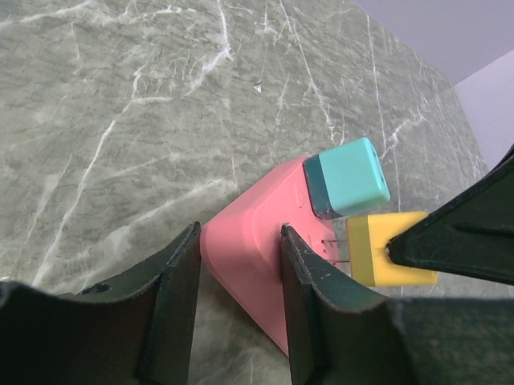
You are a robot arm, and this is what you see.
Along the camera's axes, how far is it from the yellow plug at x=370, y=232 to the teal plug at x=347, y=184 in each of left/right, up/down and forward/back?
Left by 0.009 metres; up by 0.027 metres; forward by 0.014 metres
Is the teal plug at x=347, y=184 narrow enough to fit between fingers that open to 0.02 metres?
Nope
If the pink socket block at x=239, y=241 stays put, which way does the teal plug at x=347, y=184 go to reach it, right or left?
Left
